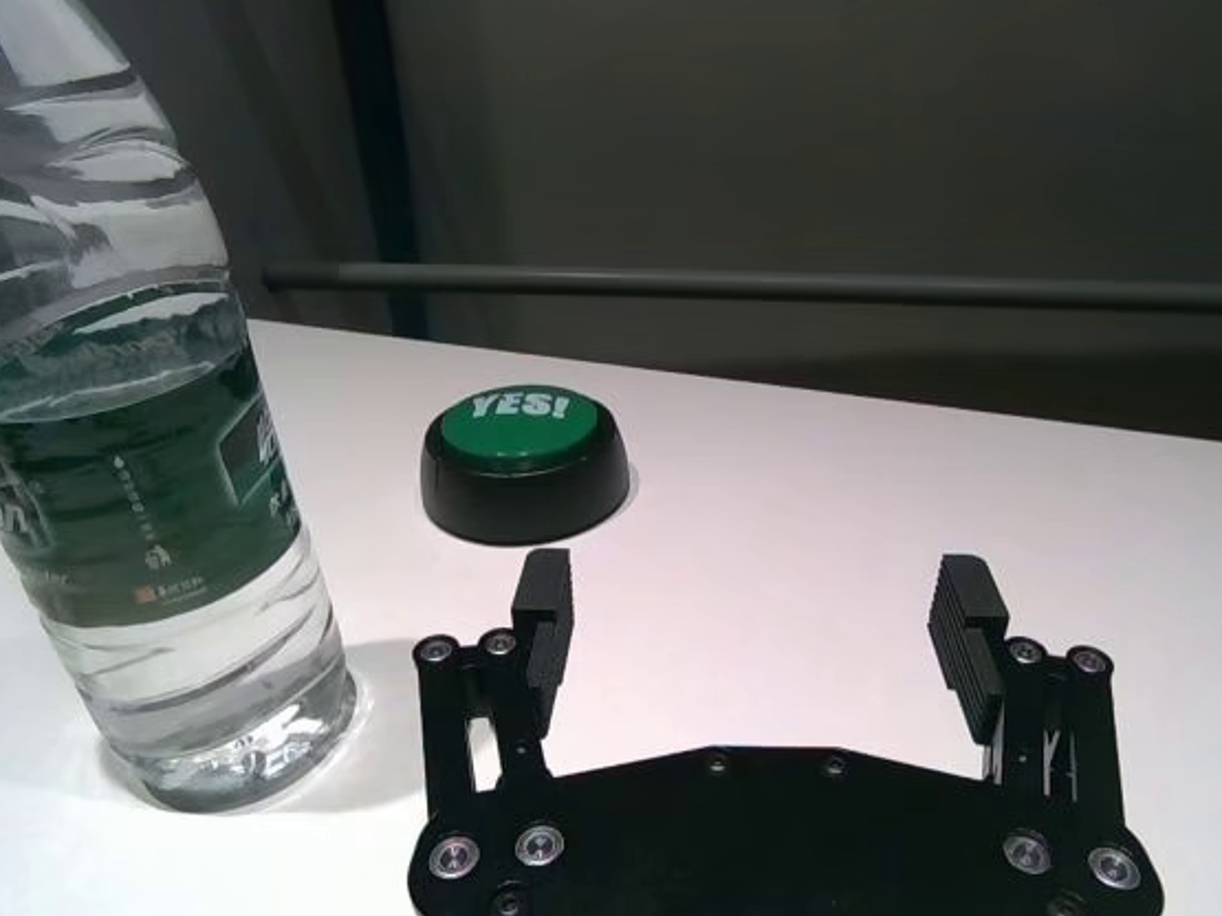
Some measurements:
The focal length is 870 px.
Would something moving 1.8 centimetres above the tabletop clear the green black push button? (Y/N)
N
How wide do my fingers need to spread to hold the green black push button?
I'd estimate 8.3 centimetres.
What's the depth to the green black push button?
Around 33.5 centimetres.
